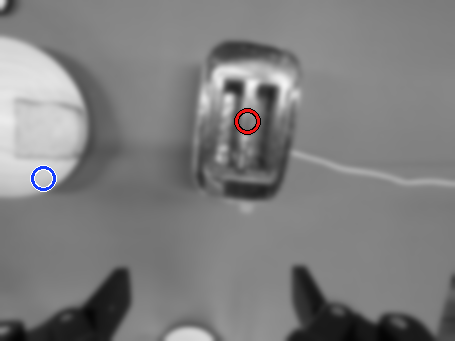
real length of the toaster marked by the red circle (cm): 24.5
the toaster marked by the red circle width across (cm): 15.5
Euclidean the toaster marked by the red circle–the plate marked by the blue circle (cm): 46.3
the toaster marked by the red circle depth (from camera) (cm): 42.5
